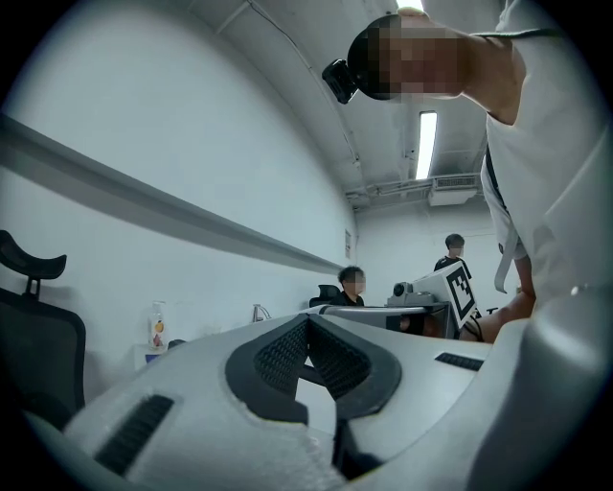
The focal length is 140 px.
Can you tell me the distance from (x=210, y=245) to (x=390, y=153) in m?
2.886

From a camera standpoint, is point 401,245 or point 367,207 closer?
point 401,245

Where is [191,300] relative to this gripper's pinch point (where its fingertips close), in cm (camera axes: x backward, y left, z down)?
(-53.7, 65.4, 27.8)

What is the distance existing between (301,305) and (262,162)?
147.5cm

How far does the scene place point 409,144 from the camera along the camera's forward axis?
73.93 inches

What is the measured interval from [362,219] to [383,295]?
191.3cm

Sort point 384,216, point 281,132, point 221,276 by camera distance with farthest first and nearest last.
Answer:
1. point 384,216
2. point 281,132
3. point 221,276

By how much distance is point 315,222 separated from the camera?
1.691 m

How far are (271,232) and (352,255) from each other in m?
2.433

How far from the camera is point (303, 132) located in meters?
1.615

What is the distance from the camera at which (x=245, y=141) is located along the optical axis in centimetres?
86.8

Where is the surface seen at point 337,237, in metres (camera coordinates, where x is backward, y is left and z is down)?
(-2.319, -0.499, -0.066)

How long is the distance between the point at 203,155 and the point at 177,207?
1.034 ft

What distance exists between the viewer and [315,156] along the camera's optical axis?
1.874 meters

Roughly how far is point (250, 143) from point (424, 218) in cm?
362.1

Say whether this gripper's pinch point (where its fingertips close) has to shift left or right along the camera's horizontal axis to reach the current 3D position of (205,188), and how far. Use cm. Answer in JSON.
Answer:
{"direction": "left", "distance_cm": 53.6}

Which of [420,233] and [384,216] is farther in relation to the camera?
[384,216]

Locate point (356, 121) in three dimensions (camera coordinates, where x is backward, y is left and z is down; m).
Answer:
(-1.665, -0.715, -1.725)

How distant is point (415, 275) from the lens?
2.592 m

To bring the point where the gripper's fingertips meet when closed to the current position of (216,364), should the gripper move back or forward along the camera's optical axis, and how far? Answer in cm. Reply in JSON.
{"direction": "back", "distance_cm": 6.5}

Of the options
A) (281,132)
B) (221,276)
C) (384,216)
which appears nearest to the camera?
(221,276)

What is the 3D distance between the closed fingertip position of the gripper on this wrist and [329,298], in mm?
1627

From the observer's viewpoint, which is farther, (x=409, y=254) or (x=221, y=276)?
(x=409, y=254)

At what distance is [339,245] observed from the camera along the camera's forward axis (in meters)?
2.363

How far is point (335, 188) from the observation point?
2.480m

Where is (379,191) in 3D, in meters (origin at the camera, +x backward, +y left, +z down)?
(-2.460, -1.360, -0.936)

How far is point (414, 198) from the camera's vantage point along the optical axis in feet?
9.703
